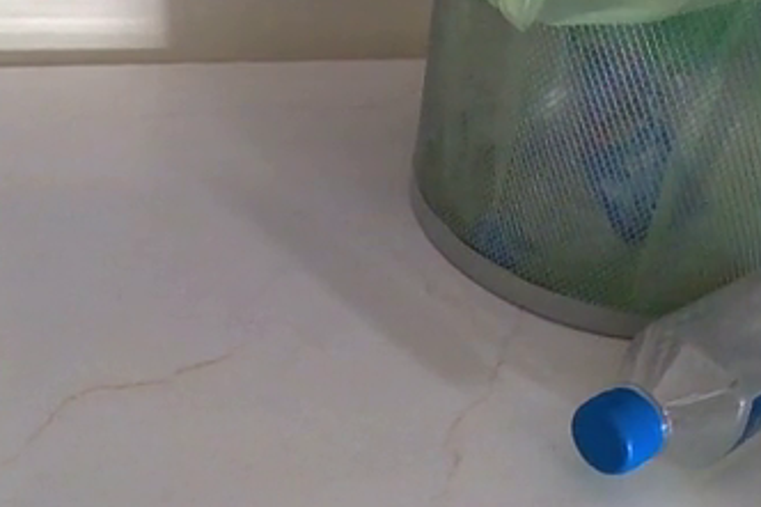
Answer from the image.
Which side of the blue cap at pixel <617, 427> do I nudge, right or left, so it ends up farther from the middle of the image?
left
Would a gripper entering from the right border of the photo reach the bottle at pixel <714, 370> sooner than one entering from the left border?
yes
